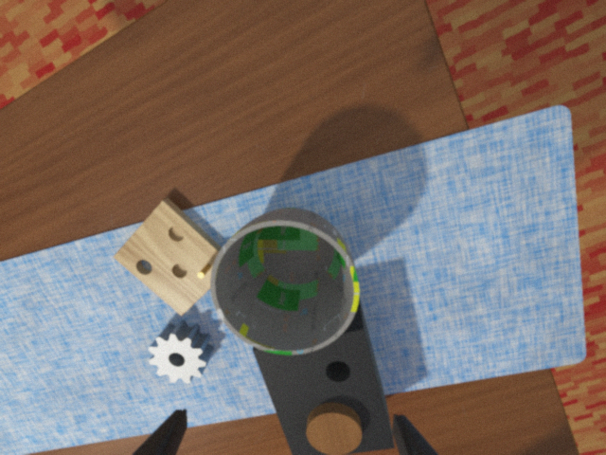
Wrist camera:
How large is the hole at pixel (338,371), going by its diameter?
about 1.9 centimetres

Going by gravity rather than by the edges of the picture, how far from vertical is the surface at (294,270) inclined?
about 90 degrees

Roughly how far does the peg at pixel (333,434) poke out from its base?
about 1.0 centimetres

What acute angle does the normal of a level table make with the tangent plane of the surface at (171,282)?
about 90 degrees

